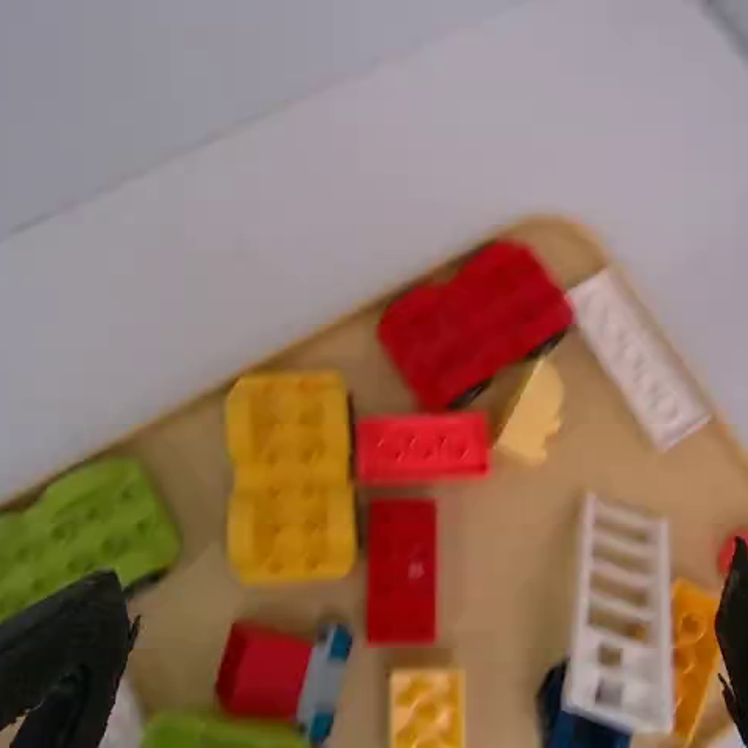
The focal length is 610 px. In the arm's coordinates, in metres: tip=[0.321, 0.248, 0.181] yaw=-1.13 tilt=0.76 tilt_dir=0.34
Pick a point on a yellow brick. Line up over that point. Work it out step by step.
Yellow brick: at (424, 709)
Spot straight below the gripper: (384, 580)
Gap right in the image ~ 0.019 m
Gap up in the image ~ -0.054 m
Image right, in the arm's axes = (cos(yaw), sin(yaw)) = (cos(-1.13), sin(-1.13)) = (0.427, -0.904)
Image up, in the arm's axes = (-sin(yaw), cos(yaw)) = (0.904, 0.427)
Move = gap right * image right + gap up * image up = 0.019 * (0.427, -0.904) + (-0.054) * (0.904, 0.427) = (-0.041, -0.040) m
New position = tip + move = (0.321, 0.248) + (-0.041, -0.040) = (0.280, 0.208) m
Distance to move = sqrt((-0.041)**2 + (-0.040)**2) = 0.057 m
Lined up to begin with (within 0.02 m)? 0.057 >= 0.02, so no
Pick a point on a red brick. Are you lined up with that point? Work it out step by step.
Red brick: at (404, 572)
Spot straight below the gripper: (384, 580)
Gap right in the image ~ 0.009 m
Gap up in the image ~ 0.003 m
Image right, in the arm's axes = (cos(yaw), sin(yaw)) = (cos(-1.13), sin(-1.13)) = (0.427, -0.904)
Image up, in the arm's axes = (-sin(yaw), cos(yaw)) = (0.904, 0.427)
Move = gap right * image right + gap up * image up = 0.009 * (0.427, -0.904) + 0.003 * (0.904, 0.427) = (0.007, -0.007) m
New position = tip + move = (0.321, 0.248) + (0.007, -0.007) = (0.328, 0.241) m
Distance to move = sqrt(0.007**2 + (-0.007)**2) = 0.010 m
Lined up (within 0.02 m)? 0.010 < 0.02, so yes
